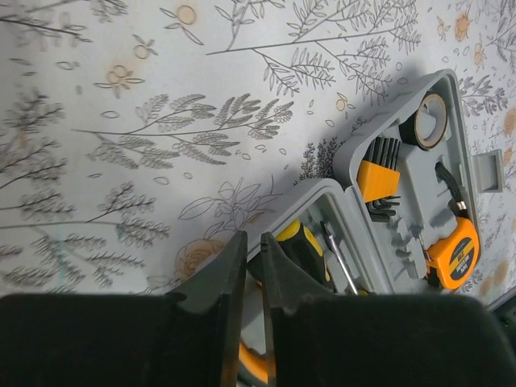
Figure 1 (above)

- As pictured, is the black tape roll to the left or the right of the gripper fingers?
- right
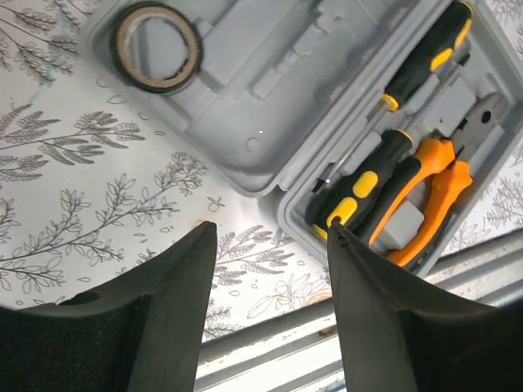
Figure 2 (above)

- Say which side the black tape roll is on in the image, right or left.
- left
